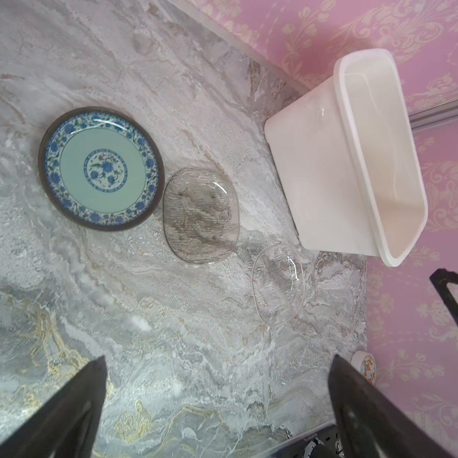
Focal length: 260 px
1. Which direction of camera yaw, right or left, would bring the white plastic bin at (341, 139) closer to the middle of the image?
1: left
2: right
2
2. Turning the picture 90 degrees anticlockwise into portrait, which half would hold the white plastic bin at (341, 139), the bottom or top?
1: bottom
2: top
2
